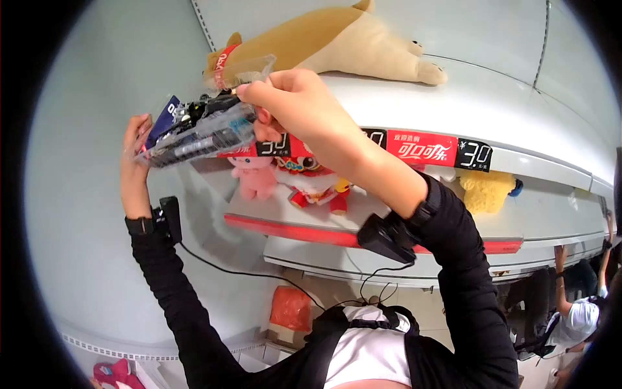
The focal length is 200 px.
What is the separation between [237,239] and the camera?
89.7cm

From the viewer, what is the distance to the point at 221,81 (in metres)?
0.315

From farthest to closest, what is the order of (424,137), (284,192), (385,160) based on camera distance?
(284,192) → (424,137) → (385,160)

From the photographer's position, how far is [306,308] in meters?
1.215

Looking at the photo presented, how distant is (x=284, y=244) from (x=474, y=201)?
0.678m

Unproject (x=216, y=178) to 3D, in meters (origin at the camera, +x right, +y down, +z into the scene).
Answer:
(-0.342, -0.044, 0.544)

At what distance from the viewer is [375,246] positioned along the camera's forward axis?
0.626 feet

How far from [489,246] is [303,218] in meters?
0.494

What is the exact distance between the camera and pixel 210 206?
28.81 inches

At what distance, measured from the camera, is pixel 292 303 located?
1243 millimetres

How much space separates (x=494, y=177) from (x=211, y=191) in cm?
79.3

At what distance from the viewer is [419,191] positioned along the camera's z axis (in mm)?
167

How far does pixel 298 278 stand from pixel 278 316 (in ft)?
1.099

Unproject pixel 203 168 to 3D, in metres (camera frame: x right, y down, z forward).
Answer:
(-0.375, -0.072, 0.515)

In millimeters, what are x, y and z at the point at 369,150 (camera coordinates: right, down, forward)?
(31, -31, 141)

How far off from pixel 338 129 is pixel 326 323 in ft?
1.870

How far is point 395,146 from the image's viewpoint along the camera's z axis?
19.8 centimetres

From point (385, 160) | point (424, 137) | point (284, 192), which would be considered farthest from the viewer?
point (284, 192)

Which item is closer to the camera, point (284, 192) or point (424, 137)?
point (424, 137)

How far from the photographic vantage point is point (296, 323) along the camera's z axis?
3.708ft

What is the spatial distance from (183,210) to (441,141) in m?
0.819

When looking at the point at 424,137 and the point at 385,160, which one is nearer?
the point at 385,160
